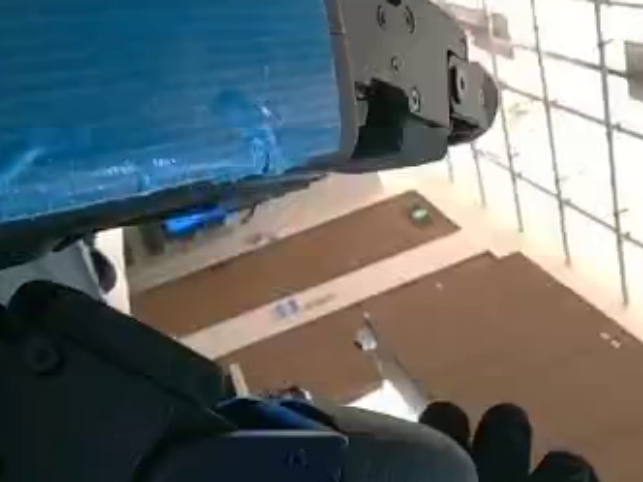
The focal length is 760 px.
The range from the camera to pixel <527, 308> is 3.8 m.
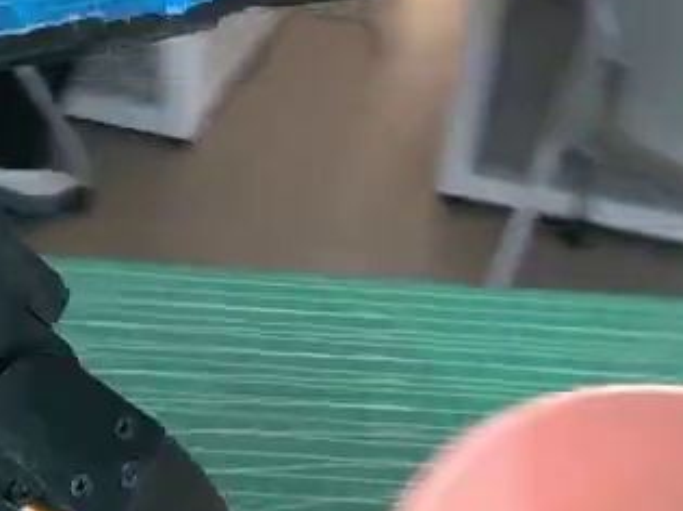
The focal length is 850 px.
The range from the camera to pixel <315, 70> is 2.3 m.
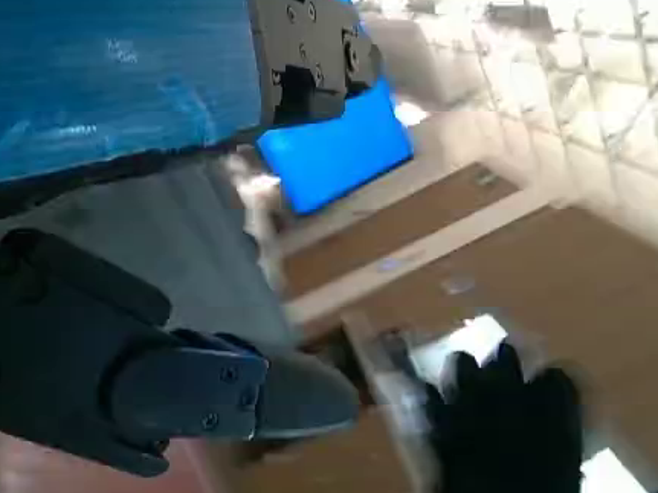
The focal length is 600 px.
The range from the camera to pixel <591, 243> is 3.7 m.
